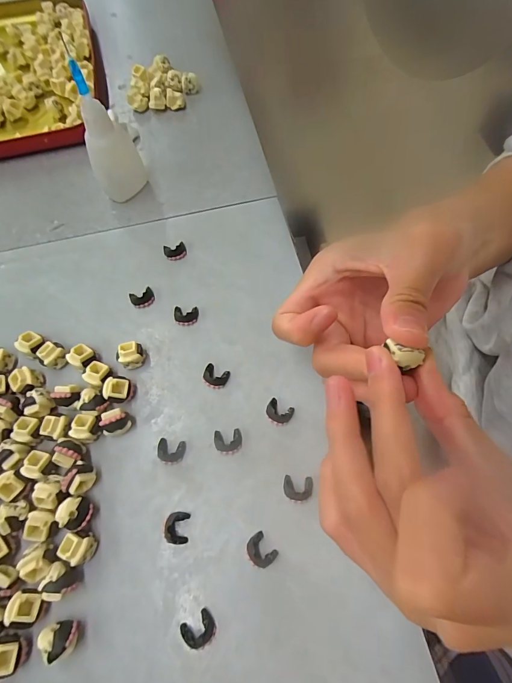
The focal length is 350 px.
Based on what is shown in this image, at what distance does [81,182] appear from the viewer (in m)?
0.286

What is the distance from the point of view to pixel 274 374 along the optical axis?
22.3 cm

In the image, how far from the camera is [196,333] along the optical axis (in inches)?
9.27

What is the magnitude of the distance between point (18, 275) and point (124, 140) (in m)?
0.124

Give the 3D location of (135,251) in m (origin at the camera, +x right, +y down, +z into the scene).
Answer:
(-0.090, -0.067, 0.259)

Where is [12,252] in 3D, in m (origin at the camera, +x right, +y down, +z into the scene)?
(-0.182, -0.067, 0.262)

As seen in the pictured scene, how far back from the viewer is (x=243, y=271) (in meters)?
0.254

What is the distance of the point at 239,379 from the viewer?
22.3cm

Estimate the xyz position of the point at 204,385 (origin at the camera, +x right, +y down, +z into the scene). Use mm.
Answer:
(-33, 28, 222)

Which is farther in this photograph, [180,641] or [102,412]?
[102,412]

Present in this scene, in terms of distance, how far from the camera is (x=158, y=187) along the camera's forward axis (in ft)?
0.932

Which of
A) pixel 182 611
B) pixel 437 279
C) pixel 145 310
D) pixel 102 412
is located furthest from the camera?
pixel 145 310

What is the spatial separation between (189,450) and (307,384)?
3.24 inches

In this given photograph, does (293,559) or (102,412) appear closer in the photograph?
(293,559)

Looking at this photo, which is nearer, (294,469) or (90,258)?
(294,469)

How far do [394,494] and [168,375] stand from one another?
0.152 meters

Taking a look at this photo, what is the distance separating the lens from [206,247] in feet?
0.854

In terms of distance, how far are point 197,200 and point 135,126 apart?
10.4cm

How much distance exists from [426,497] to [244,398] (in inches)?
5.12

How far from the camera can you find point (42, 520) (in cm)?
18.4

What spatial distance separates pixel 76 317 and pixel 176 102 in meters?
0.212

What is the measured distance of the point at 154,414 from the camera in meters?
0.216

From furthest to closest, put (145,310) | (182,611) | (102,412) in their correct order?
(145,310) → (102,412) → (182,611)
